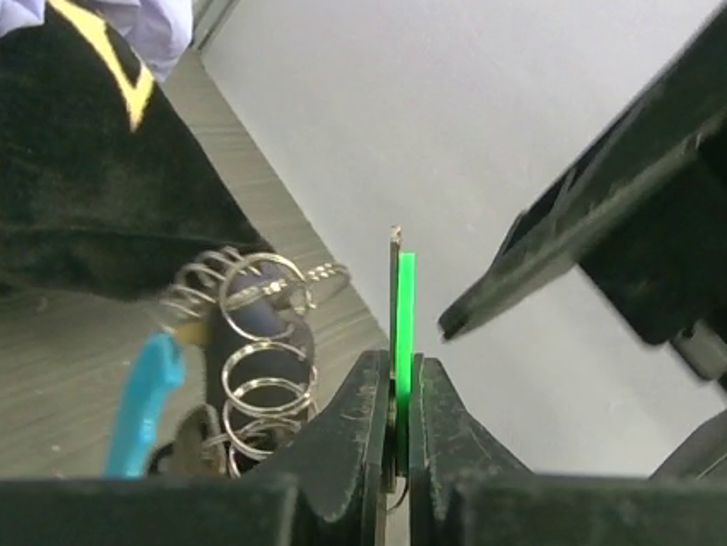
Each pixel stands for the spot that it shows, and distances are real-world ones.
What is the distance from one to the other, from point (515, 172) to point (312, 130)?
0.264 m

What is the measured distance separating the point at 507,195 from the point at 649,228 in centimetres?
51.6

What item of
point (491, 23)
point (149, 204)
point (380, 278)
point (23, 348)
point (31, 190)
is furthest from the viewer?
point (380, 278)

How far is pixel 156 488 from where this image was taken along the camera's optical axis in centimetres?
3.5

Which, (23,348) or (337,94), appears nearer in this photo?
(23,348)

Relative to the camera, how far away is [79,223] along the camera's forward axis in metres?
0.394

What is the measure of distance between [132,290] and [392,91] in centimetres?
42.8

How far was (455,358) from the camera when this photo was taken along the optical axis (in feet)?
2.534

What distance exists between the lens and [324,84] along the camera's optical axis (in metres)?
0.801

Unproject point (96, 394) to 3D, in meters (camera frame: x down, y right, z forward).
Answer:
(0.087, -0.191, 0.490)

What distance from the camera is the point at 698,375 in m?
0.202

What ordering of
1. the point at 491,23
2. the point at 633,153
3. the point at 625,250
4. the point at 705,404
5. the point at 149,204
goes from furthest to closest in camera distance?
1. the point at 491,23
2. the point at 705,404
3. the point at 149,204
4. the point at 625,250
5. the point at 633,153

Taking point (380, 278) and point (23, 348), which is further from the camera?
point (380, 278)

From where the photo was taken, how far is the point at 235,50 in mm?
865

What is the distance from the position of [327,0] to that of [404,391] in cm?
73.7

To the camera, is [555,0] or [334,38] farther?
[334,38]

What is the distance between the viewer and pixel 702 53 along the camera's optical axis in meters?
0.161

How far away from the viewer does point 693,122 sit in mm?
160

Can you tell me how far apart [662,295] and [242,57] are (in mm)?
762

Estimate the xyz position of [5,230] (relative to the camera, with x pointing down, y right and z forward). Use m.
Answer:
(-0.023, -0.194, 0.375)

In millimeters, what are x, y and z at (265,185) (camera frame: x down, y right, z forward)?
(-98, -109, 767)

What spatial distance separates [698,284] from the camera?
18.8 centimetres

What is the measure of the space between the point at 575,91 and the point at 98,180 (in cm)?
45.4
